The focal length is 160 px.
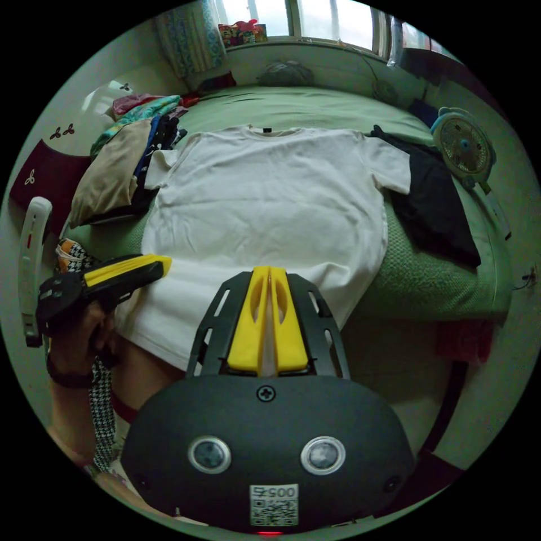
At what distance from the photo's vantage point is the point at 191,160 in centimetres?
32.1

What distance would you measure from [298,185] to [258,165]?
0.104 m

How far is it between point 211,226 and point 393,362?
91.5cm

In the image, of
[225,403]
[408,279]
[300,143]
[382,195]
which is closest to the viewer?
[225,403]

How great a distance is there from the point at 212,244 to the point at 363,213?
0.255 meters

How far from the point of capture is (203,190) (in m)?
0.278

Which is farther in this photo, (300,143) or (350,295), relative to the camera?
(300,143)

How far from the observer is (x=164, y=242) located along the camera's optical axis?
10.77 inches

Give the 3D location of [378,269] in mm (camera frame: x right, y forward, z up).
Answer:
(161, 208, 7)

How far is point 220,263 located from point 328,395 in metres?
0.227

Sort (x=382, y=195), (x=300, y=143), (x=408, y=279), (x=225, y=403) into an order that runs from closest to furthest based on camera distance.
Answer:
(x=225, y=403) < (x=408, y=279) < (x=382, y=195) < (x=300, y=143)

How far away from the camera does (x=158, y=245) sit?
0.904ft

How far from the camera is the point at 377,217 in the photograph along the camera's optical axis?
223 millimetres

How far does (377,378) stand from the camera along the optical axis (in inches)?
21.48

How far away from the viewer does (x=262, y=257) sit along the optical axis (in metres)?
0.227

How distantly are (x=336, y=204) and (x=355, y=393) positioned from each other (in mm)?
260

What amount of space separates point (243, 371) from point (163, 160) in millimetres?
500

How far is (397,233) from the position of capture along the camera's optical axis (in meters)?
0.210

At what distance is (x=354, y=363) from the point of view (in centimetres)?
58.5

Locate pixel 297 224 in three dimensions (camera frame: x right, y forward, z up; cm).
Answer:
(3.9, 23.1, 7.6)

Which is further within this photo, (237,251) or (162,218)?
(162,218)

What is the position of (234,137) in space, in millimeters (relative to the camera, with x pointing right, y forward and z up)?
(-103, 330, 372)

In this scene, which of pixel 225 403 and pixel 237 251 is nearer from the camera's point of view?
pixel 225 403
